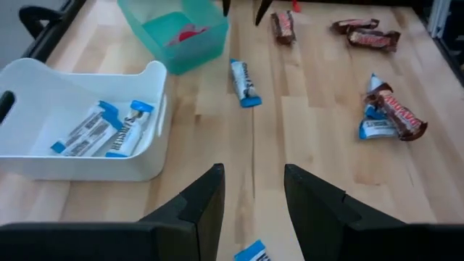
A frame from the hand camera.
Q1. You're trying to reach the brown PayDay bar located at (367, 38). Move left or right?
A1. right

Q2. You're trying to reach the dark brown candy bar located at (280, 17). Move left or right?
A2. right

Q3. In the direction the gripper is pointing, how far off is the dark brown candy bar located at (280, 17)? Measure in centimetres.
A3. 41.1

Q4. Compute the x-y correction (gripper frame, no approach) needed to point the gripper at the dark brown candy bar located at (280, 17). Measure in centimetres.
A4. right: 8.0, up: 11.1

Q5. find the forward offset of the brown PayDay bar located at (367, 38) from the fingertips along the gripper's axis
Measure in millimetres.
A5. 371

